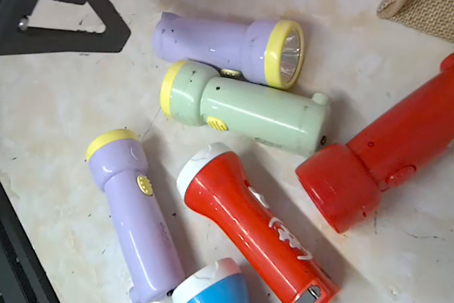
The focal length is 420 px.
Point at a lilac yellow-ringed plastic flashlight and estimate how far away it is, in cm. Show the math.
Pixel: (115, 156)
Edges: (109, 132), (161, 298)
Size in the image = sqrt((161 - 109)^2 + (298 - 132)^2) = 174 px
Physical size: about 12.1 cm
Distance from the camera = focal length * physical size / size in the image = 420 * 12.1 / 174 = 29.2 cm
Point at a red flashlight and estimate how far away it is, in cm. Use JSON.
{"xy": [348, 174], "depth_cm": 24.3}
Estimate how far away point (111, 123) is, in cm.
38.9
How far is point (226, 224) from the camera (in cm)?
27.0
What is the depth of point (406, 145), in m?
0.241
